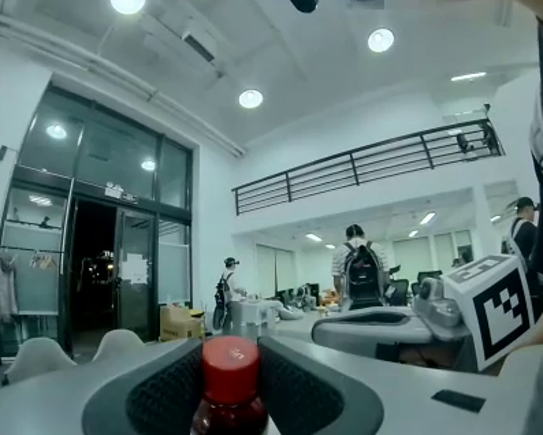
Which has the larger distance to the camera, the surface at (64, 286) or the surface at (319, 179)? the surface at (319, 179)
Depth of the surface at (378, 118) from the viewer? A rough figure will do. roughly 4.6 meters
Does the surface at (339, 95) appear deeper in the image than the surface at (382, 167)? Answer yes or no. yes
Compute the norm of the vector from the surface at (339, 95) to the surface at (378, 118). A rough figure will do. roughly 1.3 meters
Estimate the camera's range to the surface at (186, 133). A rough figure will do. roughly 4.6 meters
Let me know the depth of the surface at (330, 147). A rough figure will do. roughly 5.0 meters
